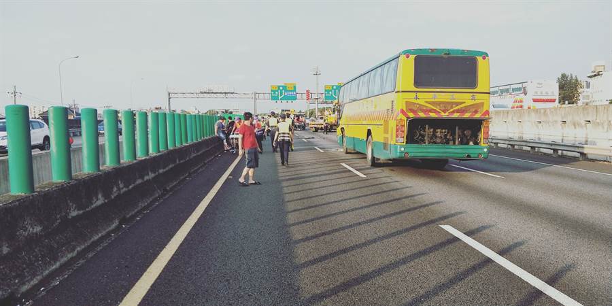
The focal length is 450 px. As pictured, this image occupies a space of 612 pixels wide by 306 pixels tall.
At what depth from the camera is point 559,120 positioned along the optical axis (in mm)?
21266

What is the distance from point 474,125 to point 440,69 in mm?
1977

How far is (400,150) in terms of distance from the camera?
1196 centimetres

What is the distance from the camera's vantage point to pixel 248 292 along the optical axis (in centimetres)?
393

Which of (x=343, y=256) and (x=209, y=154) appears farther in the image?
(x=209, y=154)

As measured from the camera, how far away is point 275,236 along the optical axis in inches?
229

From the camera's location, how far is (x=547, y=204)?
8117 mm

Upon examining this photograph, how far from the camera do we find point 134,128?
8.62 meters

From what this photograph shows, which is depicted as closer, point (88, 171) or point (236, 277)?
point (236, 277)

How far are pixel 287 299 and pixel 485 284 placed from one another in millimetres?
1814

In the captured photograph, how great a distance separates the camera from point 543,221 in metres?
6.73

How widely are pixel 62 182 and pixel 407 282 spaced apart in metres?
4.02

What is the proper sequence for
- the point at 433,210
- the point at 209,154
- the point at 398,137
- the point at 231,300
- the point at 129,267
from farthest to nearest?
the point at 209,154, the point at 398,137, the point at 433,210, the point at 129,267, the point at 231,300

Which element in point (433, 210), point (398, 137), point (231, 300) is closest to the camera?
point (231, 300)

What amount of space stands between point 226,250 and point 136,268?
1033 millimetres

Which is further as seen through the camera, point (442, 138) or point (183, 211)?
point (442, 138)

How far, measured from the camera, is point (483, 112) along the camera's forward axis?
39.7ft

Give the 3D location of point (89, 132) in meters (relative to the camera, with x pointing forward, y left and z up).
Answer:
(6.34, 3.06, 0.29)

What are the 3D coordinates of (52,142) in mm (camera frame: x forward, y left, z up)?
(5438, 3079, 128)

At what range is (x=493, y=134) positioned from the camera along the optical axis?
29.4 m

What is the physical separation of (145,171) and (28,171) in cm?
390

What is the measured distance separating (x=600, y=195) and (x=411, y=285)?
279 inches

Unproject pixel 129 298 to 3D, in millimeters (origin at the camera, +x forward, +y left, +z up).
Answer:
(3764, 1481, -1224)
